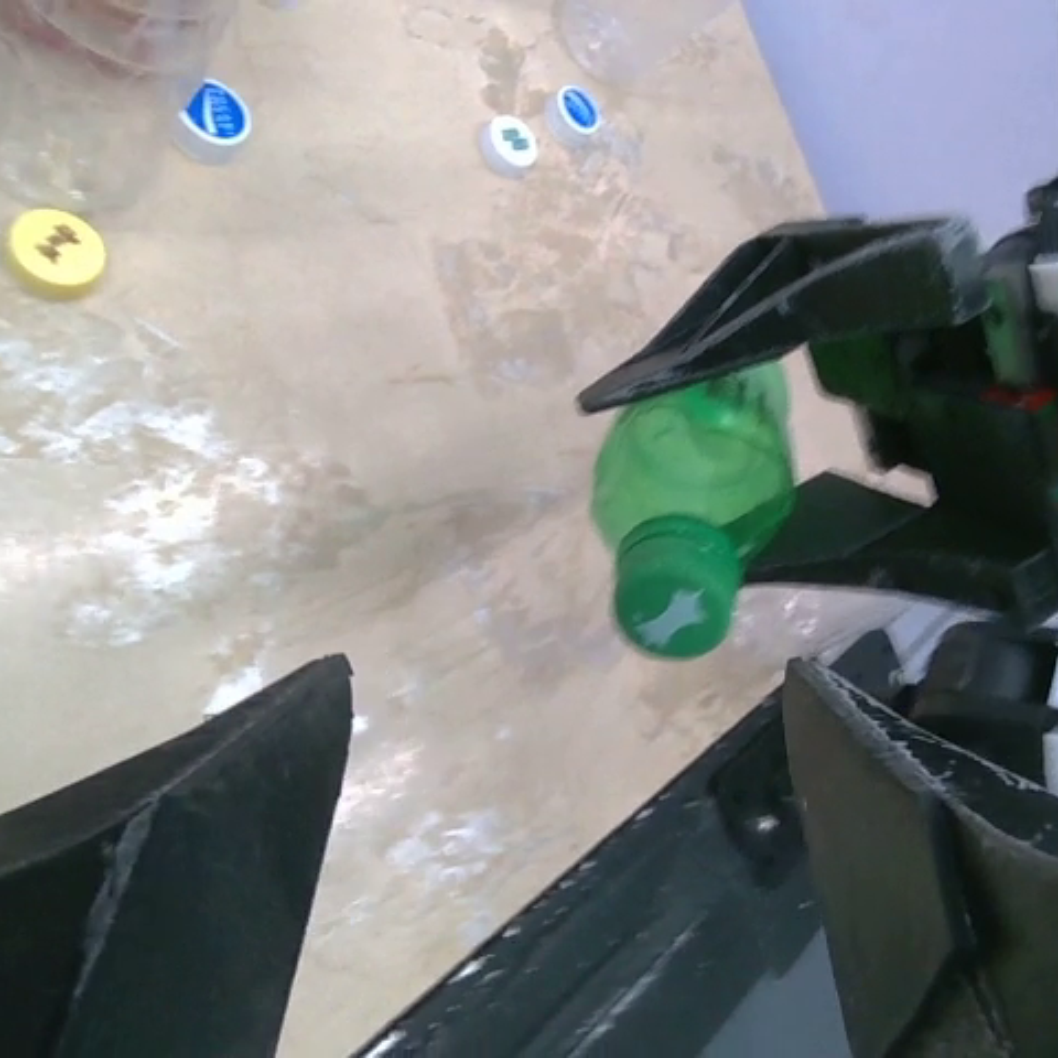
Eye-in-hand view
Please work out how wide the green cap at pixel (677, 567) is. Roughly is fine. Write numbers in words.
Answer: three centimetres
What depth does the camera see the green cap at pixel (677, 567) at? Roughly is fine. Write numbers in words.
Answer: twenty centimetres
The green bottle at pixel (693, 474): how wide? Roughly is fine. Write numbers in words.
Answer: six centimetres
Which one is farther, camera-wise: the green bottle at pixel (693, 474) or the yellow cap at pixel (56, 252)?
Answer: the yellow cap
